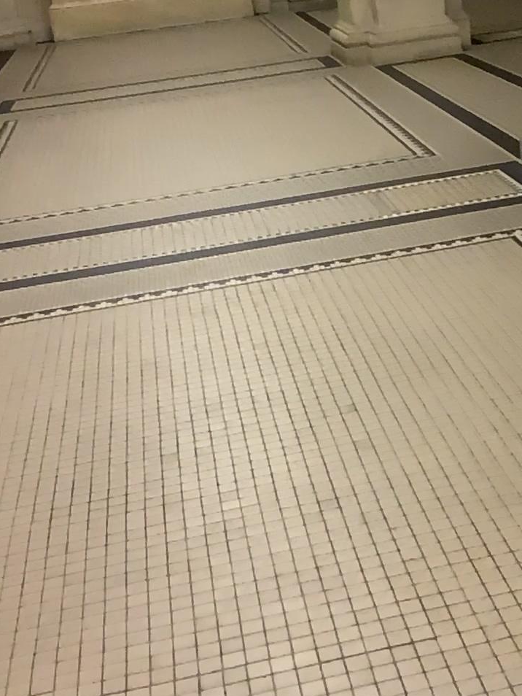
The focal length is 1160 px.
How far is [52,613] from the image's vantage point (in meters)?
2.46

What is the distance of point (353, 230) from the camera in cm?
470

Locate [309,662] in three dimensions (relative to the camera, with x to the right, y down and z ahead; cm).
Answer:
(9, 58, 219)

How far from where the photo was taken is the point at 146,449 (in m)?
3.12

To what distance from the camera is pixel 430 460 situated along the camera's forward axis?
111 inches

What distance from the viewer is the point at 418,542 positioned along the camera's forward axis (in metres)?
2.51

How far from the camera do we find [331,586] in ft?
7.91

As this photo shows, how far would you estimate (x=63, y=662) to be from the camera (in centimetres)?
230

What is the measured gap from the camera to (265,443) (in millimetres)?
3041

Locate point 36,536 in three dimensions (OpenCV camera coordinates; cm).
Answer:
(-52, 43, 277)

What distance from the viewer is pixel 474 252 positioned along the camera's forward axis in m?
4.25
